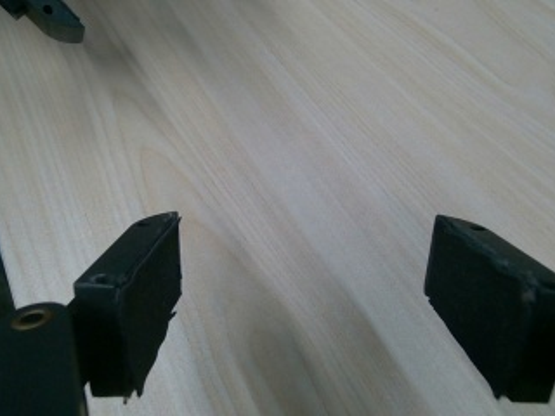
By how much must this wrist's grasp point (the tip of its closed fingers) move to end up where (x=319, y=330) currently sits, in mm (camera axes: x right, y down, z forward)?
(9, 36, 17)

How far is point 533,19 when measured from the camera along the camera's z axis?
0.653 feet

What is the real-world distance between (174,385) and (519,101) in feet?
0.614

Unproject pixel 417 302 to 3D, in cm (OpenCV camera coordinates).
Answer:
(4.9, 3.3, 13.3)

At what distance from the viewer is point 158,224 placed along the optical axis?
0.088 meters

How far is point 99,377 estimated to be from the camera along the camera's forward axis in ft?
0.220

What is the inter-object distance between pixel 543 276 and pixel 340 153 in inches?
4.12

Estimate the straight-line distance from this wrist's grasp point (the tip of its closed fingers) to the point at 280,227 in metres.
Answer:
0.036

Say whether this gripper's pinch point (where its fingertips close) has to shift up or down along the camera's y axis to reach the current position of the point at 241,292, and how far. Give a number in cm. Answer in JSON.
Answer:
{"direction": "down", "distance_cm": 2.4}

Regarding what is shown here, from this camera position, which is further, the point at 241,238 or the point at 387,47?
the point at 387,47

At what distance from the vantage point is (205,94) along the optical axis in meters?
0.181

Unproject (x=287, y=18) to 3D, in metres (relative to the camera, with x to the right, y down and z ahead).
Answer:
(0.005, -0.104, 0.205)

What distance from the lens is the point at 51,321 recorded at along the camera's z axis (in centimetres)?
6.1

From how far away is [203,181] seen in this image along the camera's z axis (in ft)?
0.520

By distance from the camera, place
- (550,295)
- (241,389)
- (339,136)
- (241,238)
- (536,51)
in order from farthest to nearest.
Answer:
(536,51) → (339,136) → (241,238) → (241,389) → (550,295)

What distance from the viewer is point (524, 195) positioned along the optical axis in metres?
0.152

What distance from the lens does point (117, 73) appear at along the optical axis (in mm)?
189

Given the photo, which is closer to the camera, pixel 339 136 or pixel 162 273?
pixel 162 273

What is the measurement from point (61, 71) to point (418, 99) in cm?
17.9

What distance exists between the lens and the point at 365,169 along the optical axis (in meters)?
0.159

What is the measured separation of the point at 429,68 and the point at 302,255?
116mm

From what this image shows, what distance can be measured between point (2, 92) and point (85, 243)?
0.102 metres

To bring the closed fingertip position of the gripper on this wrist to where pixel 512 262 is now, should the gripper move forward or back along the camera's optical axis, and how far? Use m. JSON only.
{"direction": "back", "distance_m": 0.041}

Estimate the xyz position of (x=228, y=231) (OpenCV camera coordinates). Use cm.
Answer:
(-2.0, 0.9, 14.8)

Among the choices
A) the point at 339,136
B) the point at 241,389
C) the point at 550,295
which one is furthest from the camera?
the point at 339,136

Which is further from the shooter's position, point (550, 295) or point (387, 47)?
point (387, 47)

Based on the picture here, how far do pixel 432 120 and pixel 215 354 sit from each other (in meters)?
0.134
